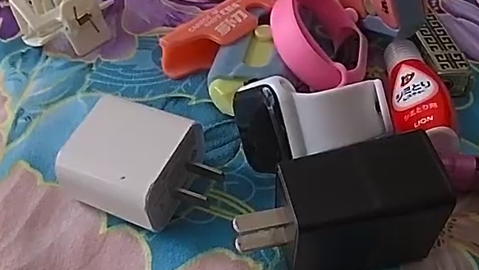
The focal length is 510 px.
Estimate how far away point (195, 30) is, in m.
0.225
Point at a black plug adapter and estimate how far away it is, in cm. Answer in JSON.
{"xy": [364, 207], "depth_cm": 14.3}
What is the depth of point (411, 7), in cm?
21.2
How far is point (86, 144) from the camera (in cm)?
17.9
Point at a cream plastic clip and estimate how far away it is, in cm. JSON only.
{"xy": [60, 5], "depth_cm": 24.6}
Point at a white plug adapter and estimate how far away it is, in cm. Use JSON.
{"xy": [128, 169], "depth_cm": 17.2}
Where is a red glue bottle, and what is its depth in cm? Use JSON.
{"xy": [416, 97], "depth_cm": 20.0}
